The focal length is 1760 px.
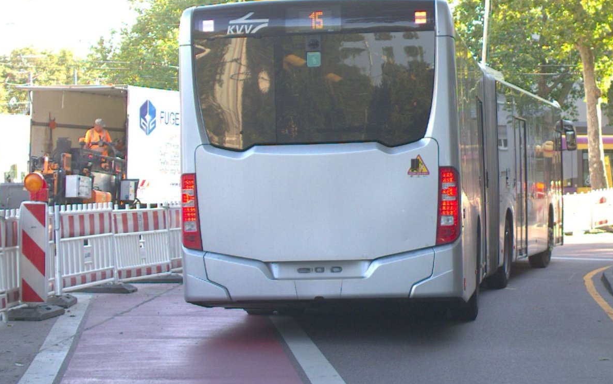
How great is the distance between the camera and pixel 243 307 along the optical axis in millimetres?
15306

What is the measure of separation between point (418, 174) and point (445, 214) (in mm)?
405

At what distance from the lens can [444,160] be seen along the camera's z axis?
14.9 meters

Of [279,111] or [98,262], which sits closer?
[279,111]

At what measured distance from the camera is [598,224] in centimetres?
4569

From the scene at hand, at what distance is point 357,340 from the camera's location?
641 inches

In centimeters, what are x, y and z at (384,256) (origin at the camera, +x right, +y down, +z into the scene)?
(66, 55, 1500)

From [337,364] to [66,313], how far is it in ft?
16.0

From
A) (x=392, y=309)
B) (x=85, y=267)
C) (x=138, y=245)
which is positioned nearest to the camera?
(x=392, y=309)

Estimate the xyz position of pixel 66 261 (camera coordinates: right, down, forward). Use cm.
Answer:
(-247, 70, 1815)

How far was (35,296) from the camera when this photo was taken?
58.9 feet

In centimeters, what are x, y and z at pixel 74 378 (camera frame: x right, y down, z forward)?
(-171, 137, 1308)

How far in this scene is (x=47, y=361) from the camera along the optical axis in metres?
14.2

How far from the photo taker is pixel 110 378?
511 inches

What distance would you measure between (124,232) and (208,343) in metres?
6.26

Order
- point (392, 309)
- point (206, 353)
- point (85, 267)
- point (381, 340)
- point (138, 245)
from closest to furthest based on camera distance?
1. point (206, 353)
2. point (381, 340)
3. point (392, 309)
4. point (85, 267)
5. point (138, 245)

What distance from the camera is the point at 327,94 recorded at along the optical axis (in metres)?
15.1

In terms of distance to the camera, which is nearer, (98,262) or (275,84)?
(275,84)

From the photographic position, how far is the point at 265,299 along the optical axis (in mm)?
15143

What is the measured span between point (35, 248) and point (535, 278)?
36.7ft

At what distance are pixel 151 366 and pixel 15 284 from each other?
13.2 ft

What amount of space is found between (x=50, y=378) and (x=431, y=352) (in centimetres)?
369
